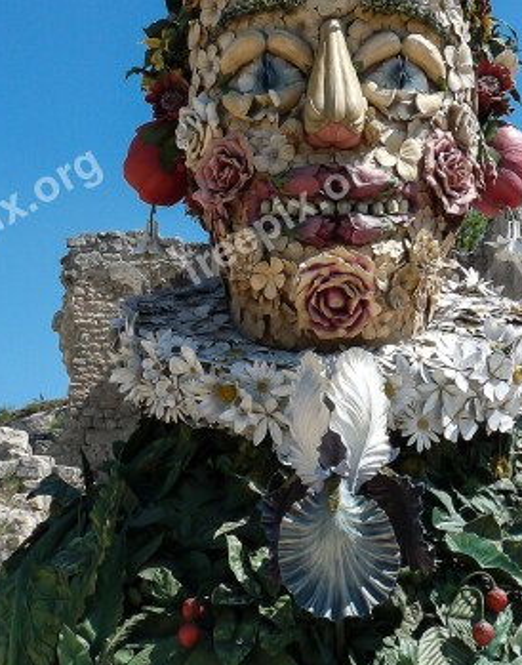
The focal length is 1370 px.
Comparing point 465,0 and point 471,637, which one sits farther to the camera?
point 465,0

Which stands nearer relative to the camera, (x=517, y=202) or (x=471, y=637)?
(x=471, y=637)

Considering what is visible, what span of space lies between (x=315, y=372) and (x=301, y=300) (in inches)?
10.6

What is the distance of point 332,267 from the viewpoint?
387cm

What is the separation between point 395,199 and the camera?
3992mm

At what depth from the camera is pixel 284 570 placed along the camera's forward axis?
3455 mm

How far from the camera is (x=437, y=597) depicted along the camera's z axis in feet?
12.1

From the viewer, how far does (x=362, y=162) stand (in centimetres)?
397

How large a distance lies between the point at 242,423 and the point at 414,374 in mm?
498

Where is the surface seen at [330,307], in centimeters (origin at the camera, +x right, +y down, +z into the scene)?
(20, -7, 387)

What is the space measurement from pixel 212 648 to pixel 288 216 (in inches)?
48.5

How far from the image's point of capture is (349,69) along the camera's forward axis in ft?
12.8

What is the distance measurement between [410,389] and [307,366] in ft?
1.00

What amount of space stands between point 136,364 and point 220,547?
2.15 feet

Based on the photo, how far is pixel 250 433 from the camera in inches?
150

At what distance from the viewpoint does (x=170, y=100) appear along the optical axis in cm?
448

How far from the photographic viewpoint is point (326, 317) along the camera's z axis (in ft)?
12.7

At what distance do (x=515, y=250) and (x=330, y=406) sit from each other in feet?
4.16

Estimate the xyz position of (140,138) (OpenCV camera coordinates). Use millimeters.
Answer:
(-397, -638, 4514)

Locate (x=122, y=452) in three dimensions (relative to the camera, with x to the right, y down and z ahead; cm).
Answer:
(-41, 36, 413)
